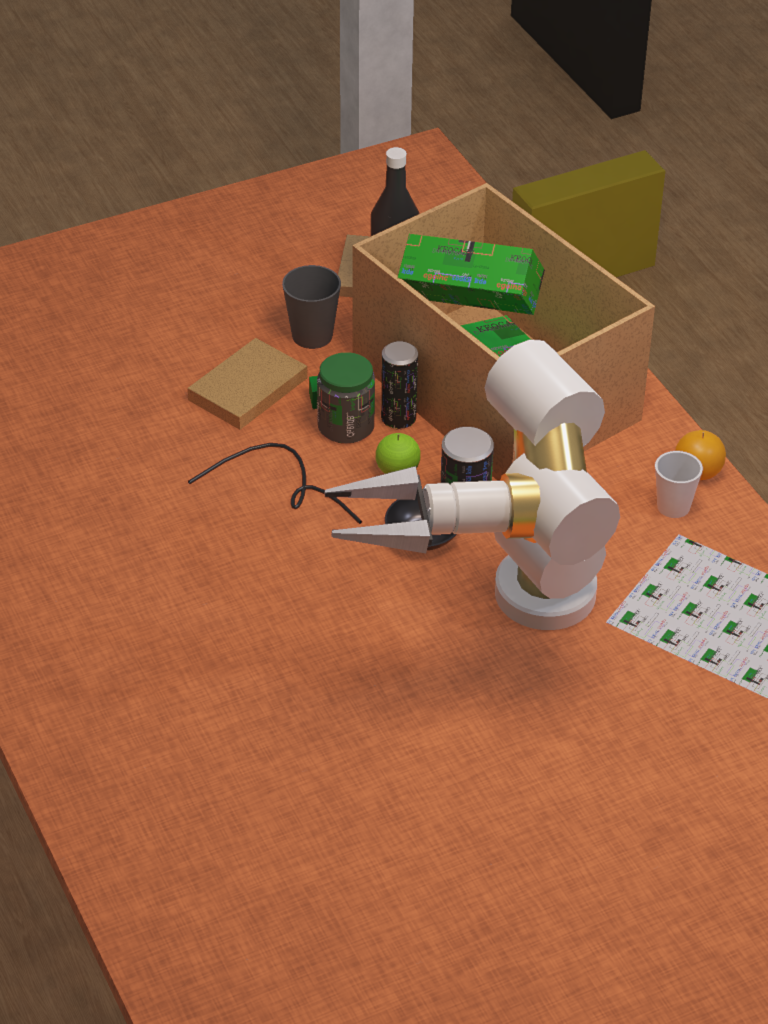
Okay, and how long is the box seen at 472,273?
My estimate is 0.21 m.

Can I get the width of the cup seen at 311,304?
Roughly 0.08 m.

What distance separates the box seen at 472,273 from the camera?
3.38 m.

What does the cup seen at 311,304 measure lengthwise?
Around 0.13 m long.

